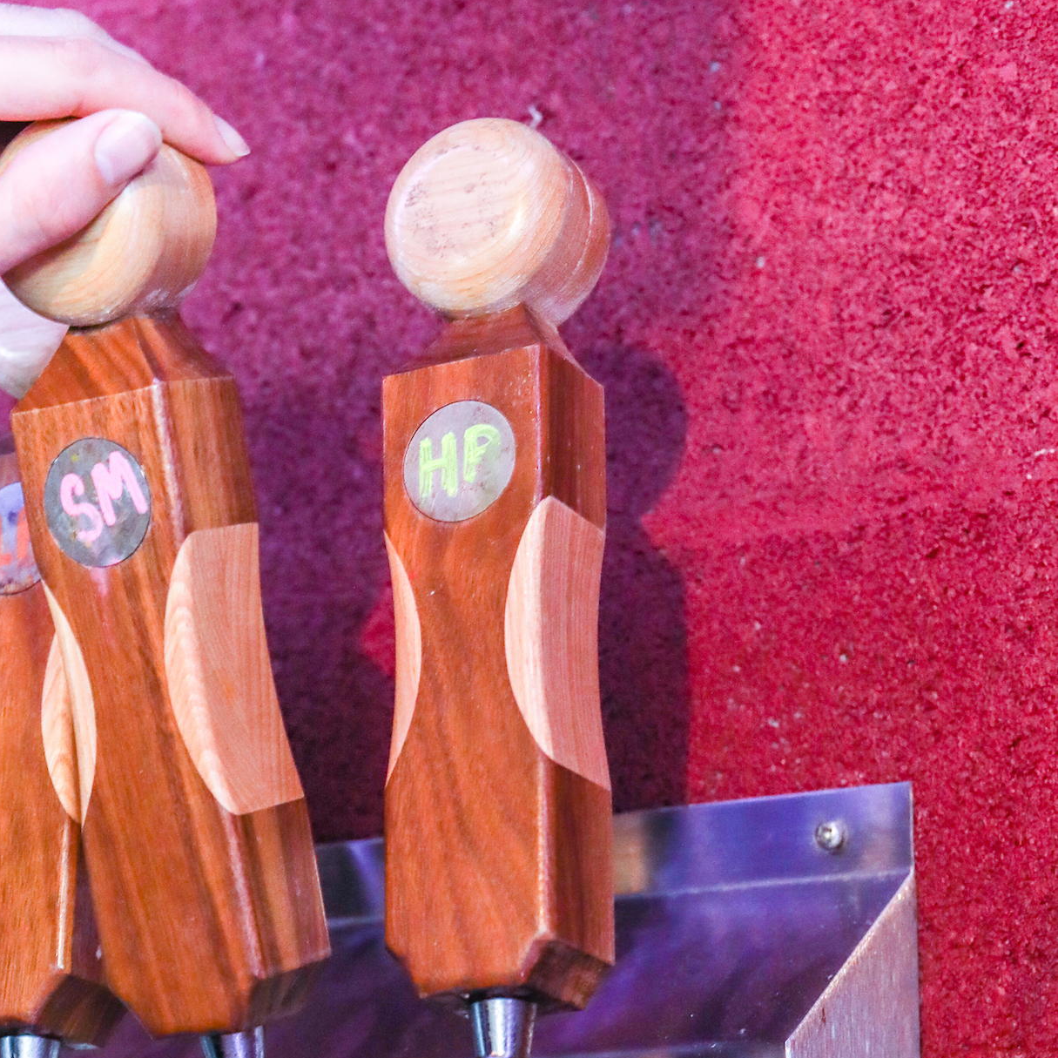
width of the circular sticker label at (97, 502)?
approximately 0.03 m
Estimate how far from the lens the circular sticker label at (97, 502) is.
approximately 0.93 m
